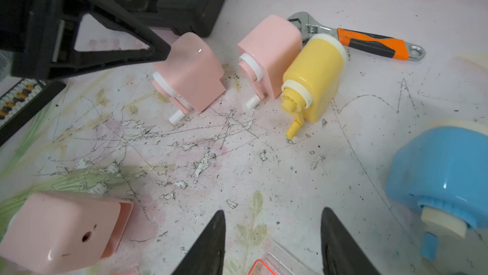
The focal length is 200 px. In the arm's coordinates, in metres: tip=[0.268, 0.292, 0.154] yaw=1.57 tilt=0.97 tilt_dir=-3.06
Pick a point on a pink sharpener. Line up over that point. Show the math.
Pink sharpener: at (189, 74)
Spot straight below the gripper: (287, 223)
Gap right in the picture ≈ -0.104 m
Gap up in the picture ≈ 0.141 m
Picture right, in the arm's axes = (cos(yaw), sin(yaw)) = (cos(1.57), sin(1.57)) = (0.001, 1.000)
Picture up, in the arm's axes = (-sin(yaw), cos(yaw)) = (-1.000, 0.001)
Move = gap right * picture right + gap up * picture up = -0.104 * (0.001, 1.000) + 0.141 * (-1.000, 0.001) = (-0.141, -0.104) m
Target = tip + move = (0.268, 0.292) + (-0.141, -0.104) = (0.127, 0.188) m
Distance to move = sqrt((-0.141)^2 + (-0.104)^2) = 0.175 m
Lined up before the move (within 0.02 m)? 0.175 >= 0.02, so no
